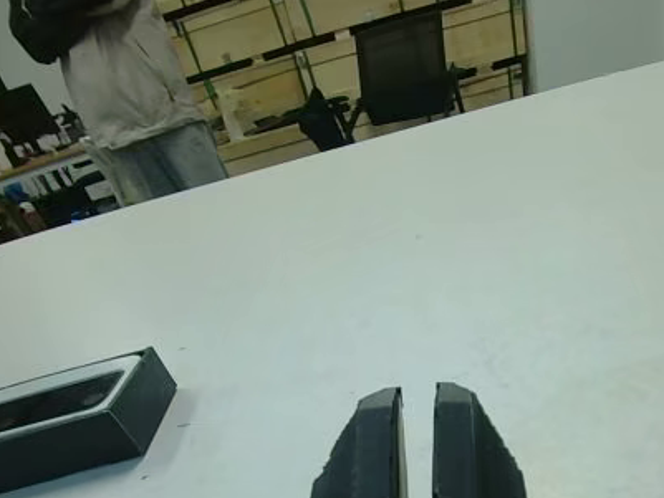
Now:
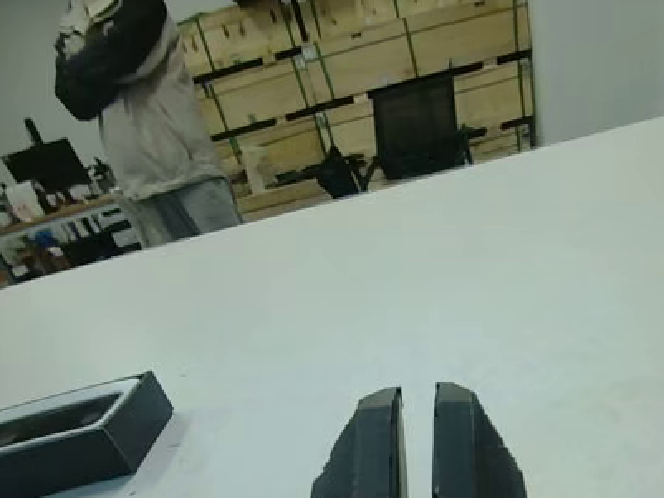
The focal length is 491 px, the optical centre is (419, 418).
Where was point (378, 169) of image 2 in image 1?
[363, 113]
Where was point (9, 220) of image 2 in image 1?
out of view
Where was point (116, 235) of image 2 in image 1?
[90, 188]
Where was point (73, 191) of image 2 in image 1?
[41, 141]
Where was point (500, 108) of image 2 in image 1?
[491, 45]
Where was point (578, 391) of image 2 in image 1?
[597, 366]
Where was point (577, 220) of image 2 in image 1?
[582, 176]
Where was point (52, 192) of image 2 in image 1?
[19, 143]
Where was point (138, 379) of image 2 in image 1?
[139, 356]
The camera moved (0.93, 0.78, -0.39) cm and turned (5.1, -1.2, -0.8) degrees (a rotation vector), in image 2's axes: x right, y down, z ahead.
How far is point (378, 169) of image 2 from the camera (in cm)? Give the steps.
Match in image 1: (363, 113)
Lens distortion: small
Without the rotation = (363, 113) rotated by (-5.1, 1.2, 0.8) degrees = (380, 170)
Parallax in x = 380 − 378 = 2 px, too small to triangulate
Depth by eye ≈ 254.3 cm
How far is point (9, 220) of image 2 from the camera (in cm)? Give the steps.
Match in image 1: out of view, so can't triangulate
Depth by eye ≈ 275.4 cm
